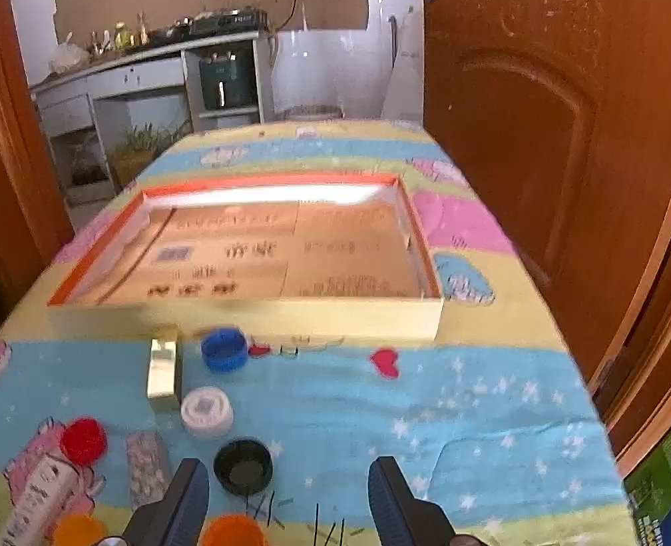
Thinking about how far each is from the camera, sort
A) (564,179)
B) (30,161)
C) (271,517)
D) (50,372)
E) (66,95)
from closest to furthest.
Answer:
(271,517)
(50,372)
(30,161)
(564,179)
(66,95)

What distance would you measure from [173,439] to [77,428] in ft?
0.21

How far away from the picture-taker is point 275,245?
37.7cm

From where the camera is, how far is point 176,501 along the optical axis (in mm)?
83

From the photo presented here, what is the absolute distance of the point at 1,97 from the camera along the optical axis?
11.86 inches

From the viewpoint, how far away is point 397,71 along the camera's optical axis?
1605 mm

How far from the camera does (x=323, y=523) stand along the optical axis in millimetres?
170

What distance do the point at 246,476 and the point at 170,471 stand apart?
43 mm

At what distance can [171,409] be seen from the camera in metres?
0.22

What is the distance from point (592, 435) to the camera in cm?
20.9

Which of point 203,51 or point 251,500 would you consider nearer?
point 251,500

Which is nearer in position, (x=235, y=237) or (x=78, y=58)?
(x=235, y=237)

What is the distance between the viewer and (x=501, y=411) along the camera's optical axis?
228 mm

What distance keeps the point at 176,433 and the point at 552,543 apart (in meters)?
0.22

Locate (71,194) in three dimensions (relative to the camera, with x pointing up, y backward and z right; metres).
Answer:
(0.523, -1.939, -1.451)

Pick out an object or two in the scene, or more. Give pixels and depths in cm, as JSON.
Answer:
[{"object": "patterned packet", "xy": [146, 465], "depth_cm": 17.5}, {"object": "shallow cardboard box", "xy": [255, 256], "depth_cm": 36.0}, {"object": "kitchen counter", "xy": [162, 53], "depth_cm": 155.0}, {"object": "white Hello Kitty box", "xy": [32, 512], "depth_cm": 15.1}, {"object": "small gold box", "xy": [164, 371], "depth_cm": 23.2}]

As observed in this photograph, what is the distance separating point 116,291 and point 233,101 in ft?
5.83

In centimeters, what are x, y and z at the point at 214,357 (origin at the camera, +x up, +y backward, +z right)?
(-5.5, -25.9, -8.1)
